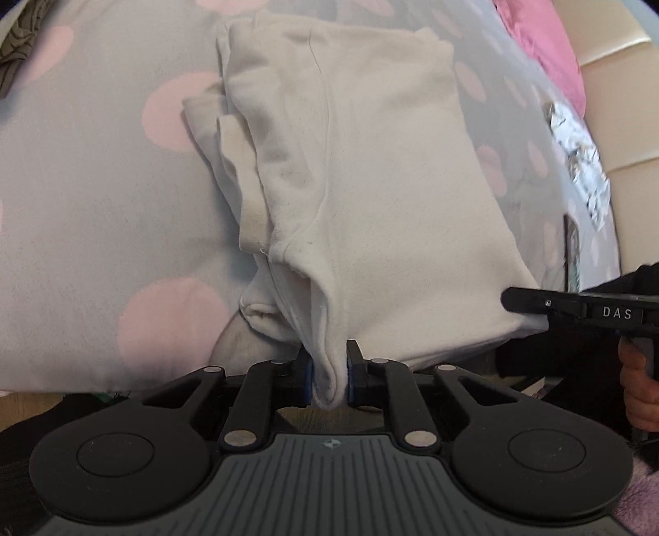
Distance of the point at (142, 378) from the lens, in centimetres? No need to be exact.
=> 14 cm.
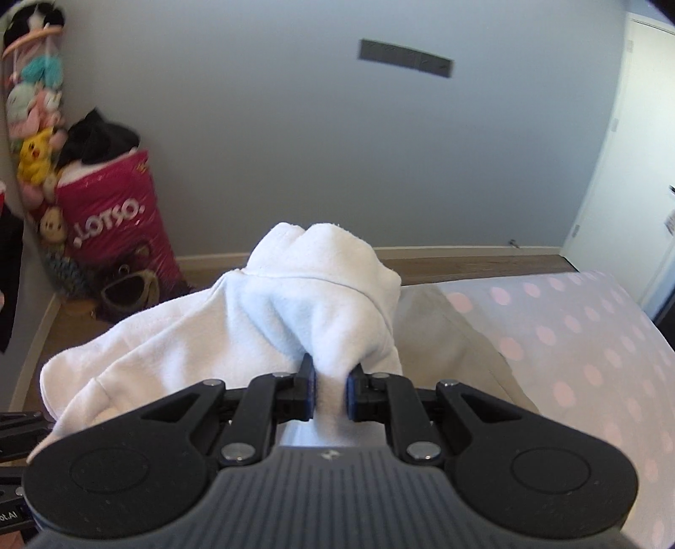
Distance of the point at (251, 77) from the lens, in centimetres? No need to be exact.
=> 103 cm.
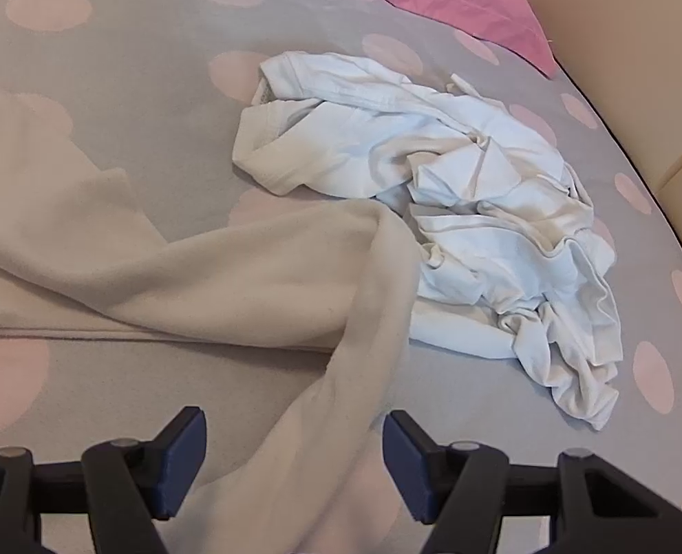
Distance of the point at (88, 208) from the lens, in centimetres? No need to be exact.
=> 25 cm.
